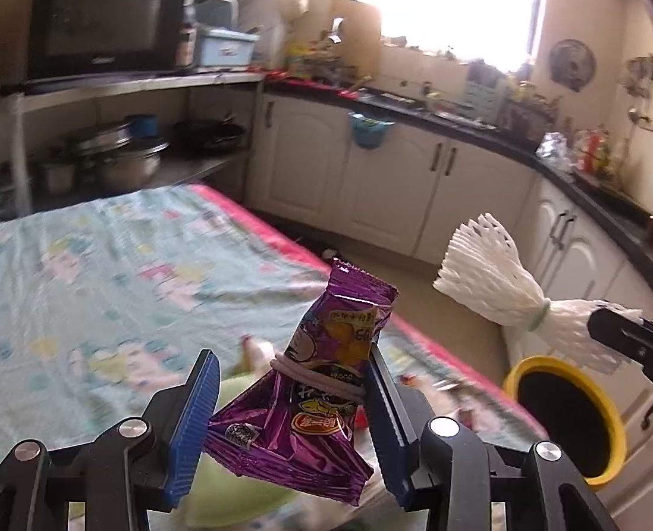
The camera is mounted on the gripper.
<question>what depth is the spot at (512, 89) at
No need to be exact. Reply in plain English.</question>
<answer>Looking through the camera, the spot at (512, 89) is about 1631 mm away.</answer>
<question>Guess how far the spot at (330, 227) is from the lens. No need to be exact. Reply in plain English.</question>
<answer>The depth of the spot at (330, 227) is 1752 mm.</answer>
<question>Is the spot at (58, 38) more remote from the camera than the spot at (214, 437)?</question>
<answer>Yes.</answer>
